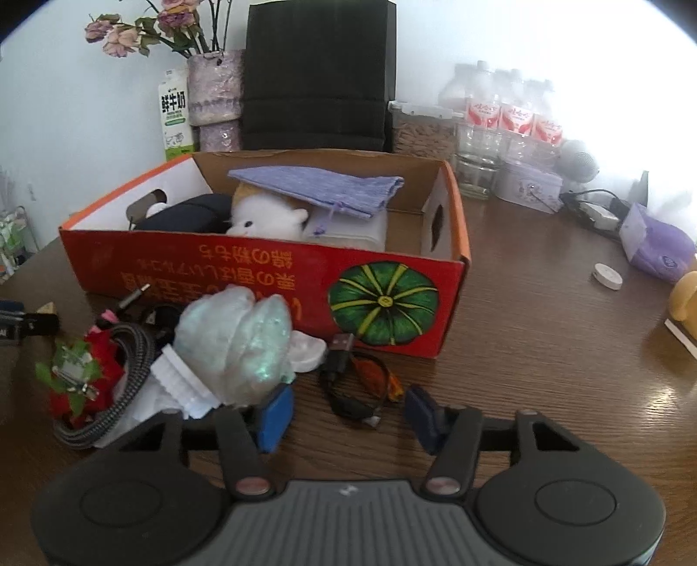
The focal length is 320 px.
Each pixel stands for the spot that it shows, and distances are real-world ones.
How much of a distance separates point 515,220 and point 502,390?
29.8 centimetres

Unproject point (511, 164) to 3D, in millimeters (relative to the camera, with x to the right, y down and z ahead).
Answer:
(247, -228, 412)

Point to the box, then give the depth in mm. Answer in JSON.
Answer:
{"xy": [270, 278], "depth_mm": 176}

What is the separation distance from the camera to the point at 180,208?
280mm

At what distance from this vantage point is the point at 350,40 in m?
0.365

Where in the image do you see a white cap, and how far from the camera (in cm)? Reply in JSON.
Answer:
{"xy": [308, 352], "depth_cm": 18.7}

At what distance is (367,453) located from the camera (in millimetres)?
148

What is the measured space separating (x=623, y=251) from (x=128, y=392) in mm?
587

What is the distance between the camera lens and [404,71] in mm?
464

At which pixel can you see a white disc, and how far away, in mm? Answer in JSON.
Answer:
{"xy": [607, 275], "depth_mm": 276}

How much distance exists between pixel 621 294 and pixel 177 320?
1.382ft

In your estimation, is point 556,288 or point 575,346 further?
point 556,288

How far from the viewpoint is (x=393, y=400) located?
0.553 ft

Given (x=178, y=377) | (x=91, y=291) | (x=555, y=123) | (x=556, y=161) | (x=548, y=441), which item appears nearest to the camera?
(x=548, y=441)

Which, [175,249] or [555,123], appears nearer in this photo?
[175,249]

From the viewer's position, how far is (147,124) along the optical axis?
0.622 metres

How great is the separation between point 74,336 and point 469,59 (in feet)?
2.237

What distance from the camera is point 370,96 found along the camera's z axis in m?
0.415

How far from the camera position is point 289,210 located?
0.246 m

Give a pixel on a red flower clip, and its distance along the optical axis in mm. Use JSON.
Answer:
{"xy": [76, 379], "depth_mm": 124}

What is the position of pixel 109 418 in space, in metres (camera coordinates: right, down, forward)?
(-0.119, 0.052, 0.122)

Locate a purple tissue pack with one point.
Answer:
(657,243)

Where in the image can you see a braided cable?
(126,370)
